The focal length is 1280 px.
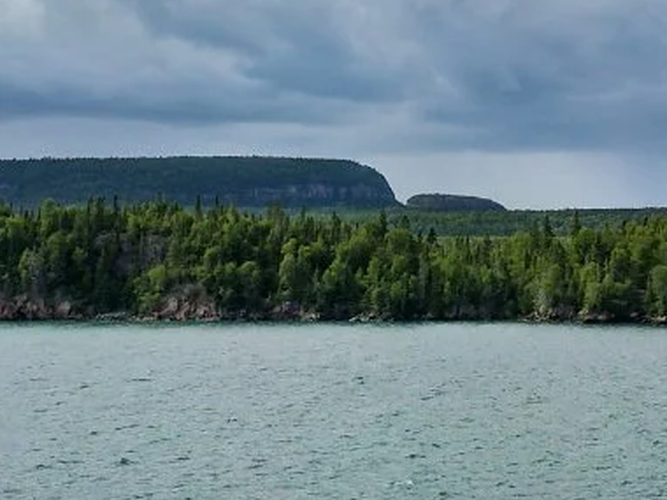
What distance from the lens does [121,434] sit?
8094 cm

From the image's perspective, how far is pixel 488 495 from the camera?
2267 inches

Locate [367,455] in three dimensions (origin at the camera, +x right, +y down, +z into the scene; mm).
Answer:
(1911, 11028, 70420)

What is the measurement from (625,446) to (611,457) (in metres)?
3.85

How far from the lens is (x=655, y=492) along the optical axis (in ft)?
188

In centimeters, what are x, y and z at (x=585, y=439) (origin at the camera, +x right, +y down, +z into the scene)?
(1469, 1094, 7505)

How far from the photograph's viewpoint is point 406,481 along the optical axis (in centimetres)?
6157

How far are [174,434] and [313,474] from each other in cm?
1854

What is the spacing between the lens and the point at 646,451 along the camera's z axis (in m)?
69.1

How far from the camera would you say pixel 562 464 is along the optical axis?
217ft

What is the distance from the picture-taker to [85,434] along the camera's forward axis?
266 ft

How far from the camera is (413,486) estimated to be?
197 ft

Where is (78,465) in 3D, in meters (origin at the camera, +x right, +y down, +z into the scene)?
(-13.21, 11.11, 68.19)

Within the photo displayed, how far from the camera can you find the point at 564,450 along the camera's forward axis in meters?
71.0
